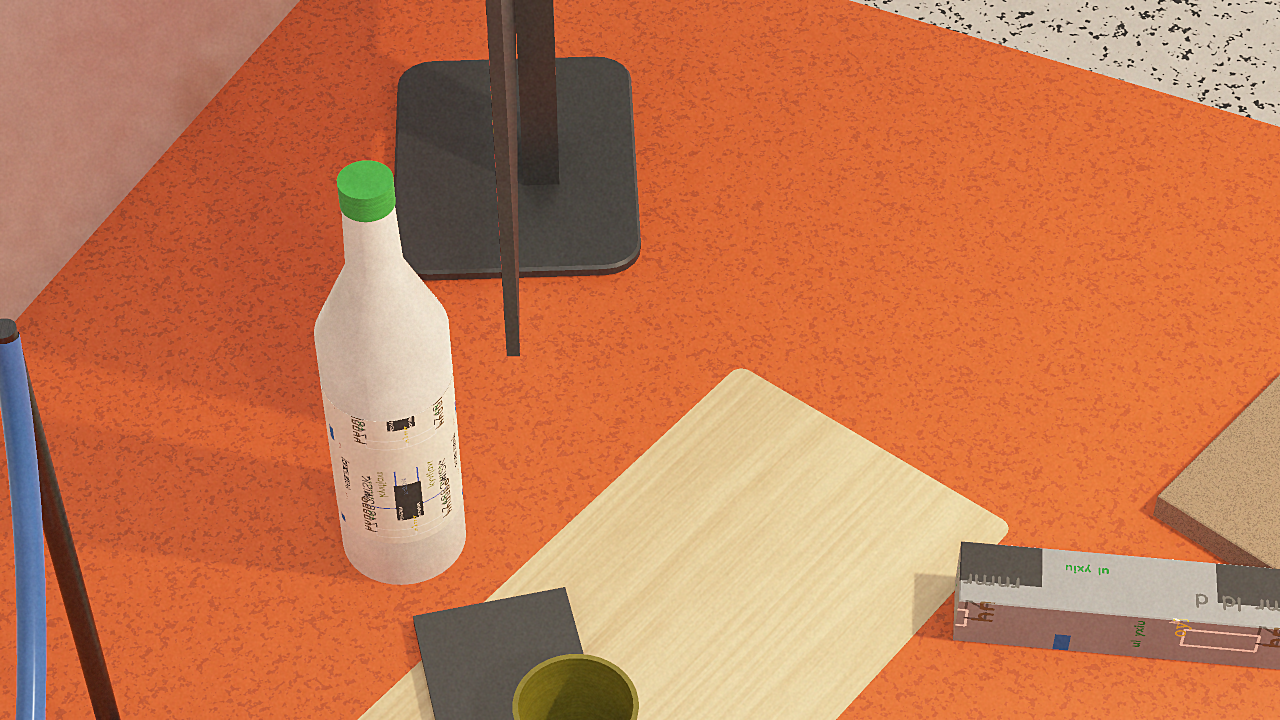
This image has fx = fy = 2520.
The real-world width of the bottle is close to 0.07 m.
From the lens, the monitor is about 1.74 m away.
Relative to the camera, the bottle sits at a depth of 1.41 m.
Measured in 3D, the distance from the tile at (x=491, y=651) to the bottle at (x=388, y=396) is 0.18 m.
